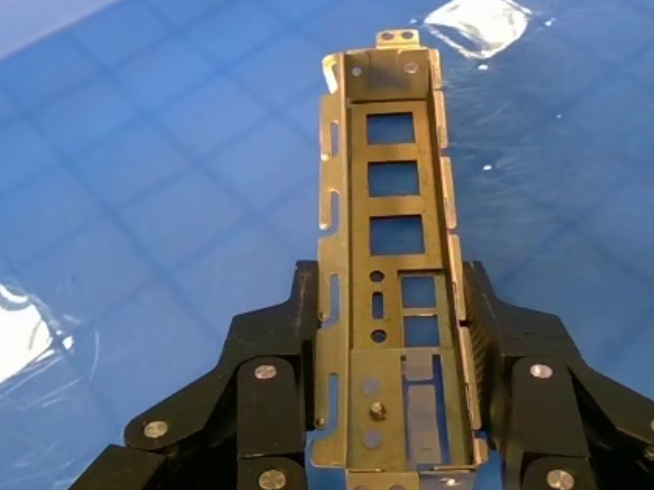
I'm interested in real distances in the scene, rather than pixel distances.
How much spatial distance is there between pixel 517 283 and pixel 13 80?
0.649 feet

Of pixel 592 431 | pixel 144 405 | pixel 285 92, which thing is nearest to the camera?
pixel 592 431

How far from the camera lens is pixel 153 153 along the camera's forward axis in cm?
22.8

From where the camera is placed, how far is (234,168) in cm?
22.0

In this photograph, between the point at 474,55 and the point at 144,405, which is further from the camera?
the point at 474,55

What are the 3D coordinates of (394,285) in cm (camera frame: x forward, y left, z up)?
(18.3, -1.8, -1.1)

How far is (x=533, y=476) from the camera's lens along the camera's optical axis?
0.092m

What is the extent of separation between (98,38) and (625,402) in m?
0.234

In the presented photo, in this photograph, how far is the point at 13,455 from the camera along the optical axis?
0.170 m

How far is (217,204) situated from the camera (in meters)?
0.212

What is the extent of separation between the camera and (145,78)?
0.251m

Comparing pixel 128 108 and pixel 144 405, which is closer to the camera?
pixel 144 405

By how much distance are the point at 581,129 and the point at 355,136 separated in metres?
0.072

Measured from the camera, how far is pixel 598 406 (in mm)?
112

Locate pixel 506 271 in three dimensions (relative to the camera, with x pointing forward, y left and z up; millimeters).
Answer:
(186, -50, -7)

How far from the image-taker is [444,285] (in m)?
0.182

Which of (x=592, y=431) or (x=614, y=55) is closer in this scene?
(x=592, y=431)

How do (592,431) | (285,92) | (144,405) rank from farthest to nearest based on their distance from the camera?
1. (285,92)
2. (144,405)
3. (592,431)

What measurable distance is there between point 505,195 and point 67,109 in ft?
0.508

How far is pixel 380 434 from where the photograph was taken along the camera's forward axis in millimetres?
139

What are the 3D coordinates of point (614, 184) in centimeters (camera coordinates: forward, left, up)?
(20.0, -8.6, 1.8)

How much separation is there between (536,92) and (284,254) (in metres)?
0.102

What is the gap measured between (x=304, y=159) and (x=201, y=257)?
0.153ft
